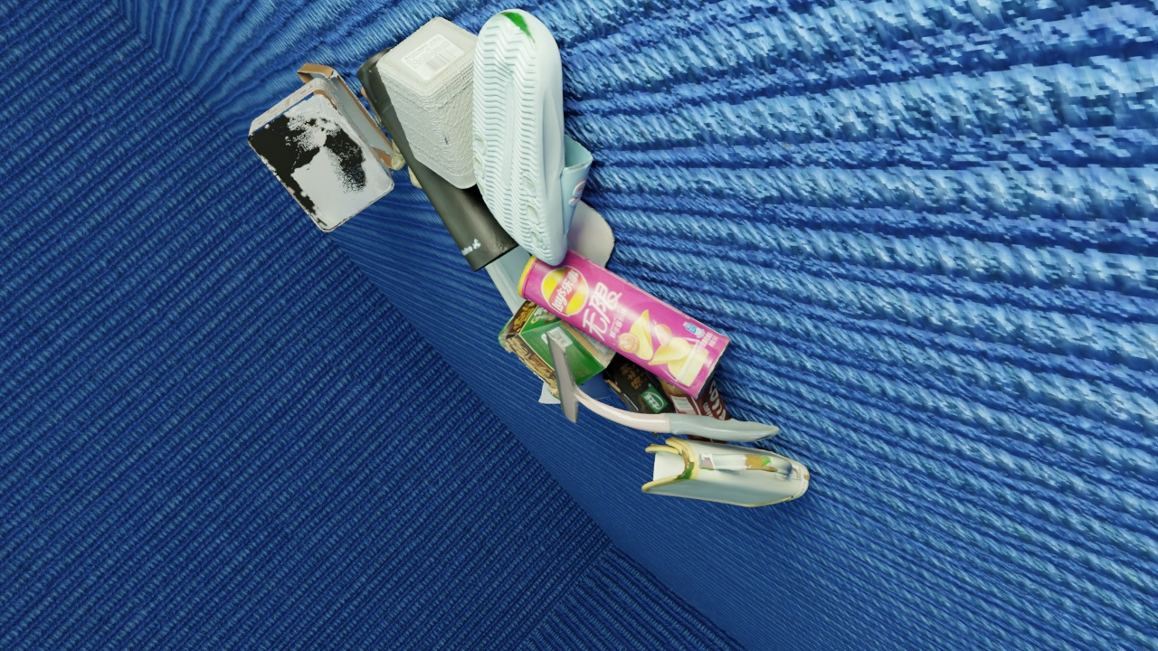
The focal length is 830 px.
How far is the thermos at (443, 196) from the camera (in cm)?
89.8
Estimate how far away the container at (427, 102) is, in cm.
76.1
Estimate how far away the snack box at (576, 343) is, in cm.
97.4
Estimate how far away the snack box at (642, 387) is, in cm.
106.8
